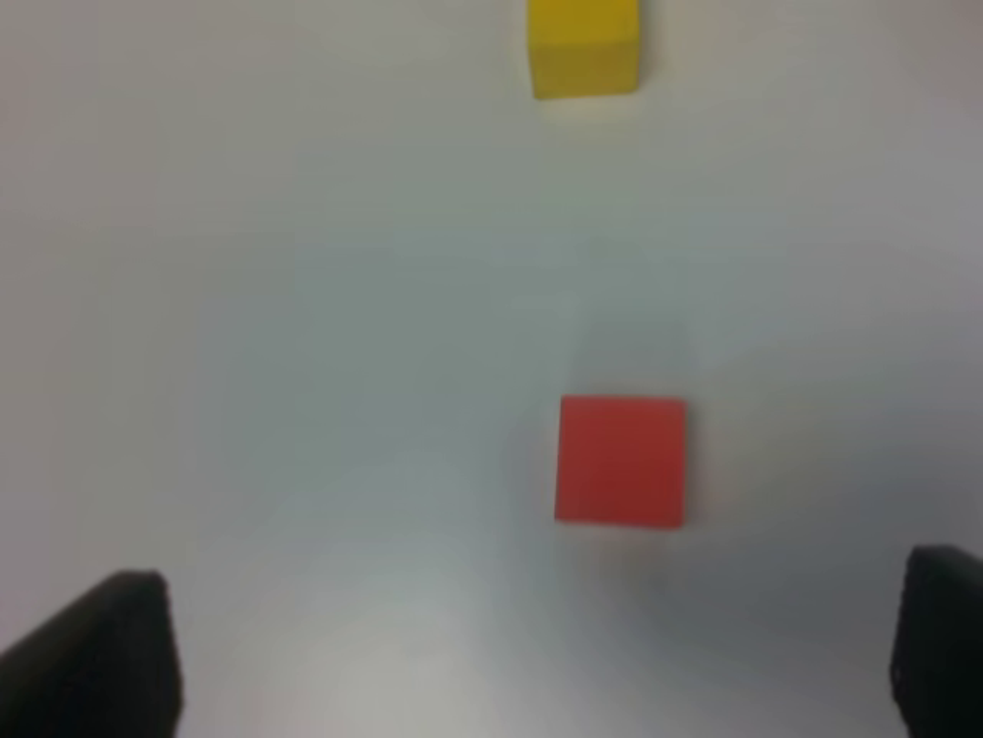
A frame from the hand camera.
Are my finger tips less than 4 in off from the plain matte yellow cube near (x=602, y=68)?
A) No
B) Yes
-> A)
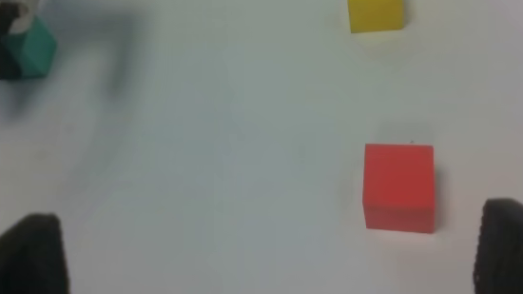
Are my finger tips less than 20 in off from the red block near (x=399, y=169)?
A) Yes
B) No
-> A)
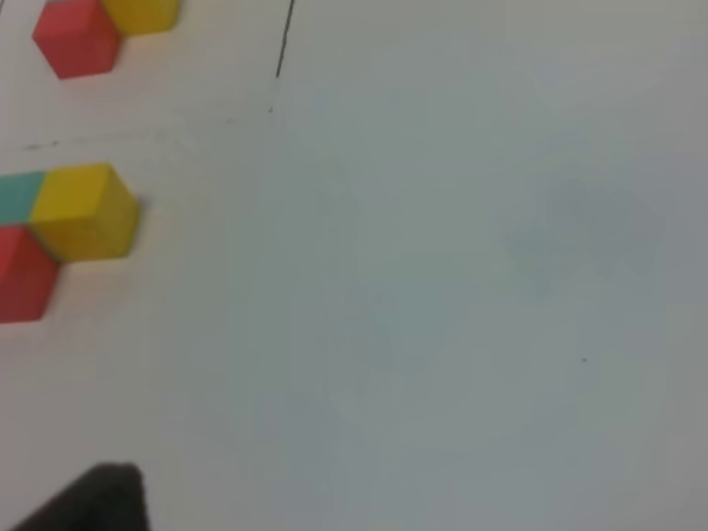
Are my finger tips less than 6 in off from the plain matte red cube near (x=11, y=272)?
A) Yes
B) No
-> B)
